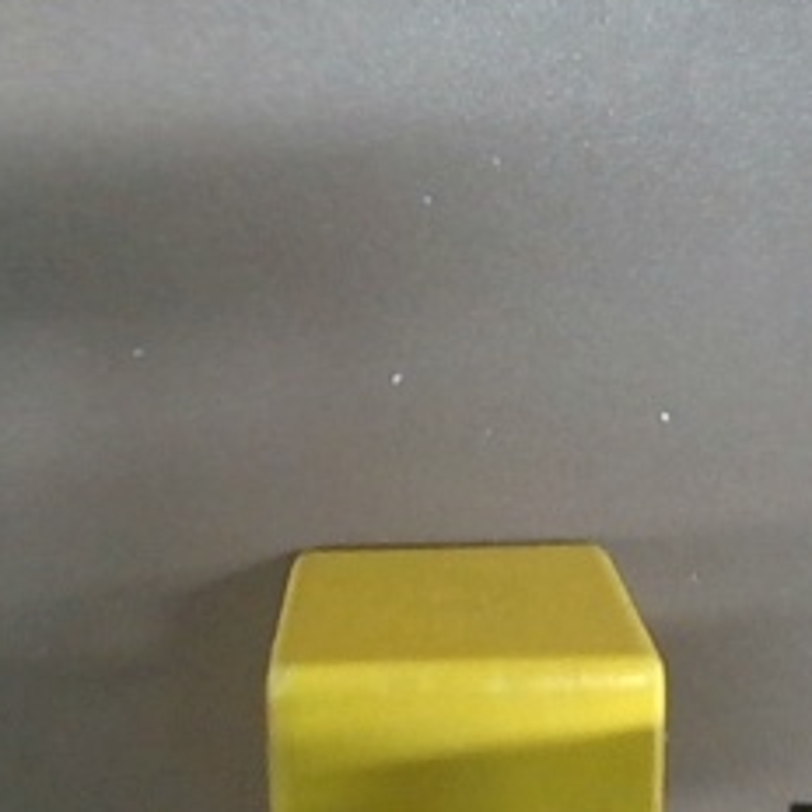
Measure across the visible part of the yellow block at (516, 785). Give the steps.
Real size ≈ 4.7 cm
Edge pixels: (271, 785), (659, 785)
Size in pixels = 659 - 271 = 388 px
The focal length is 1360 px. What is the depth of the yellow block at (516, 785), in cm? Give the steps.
Distance from the camera = focal length * real size / size in pixels = 1360 * 4.7 / 388 = 16.5 cm
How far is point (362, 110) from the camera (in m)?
0.20
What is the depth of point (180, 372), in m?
0.20
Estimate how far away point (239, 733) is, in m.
0.21
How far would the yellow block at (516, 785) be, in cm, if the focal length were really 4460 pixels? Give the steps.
Distance from the camera = focal length * real size / size in pixels = 4460 * 4.7 / 388 = 54.0 cm
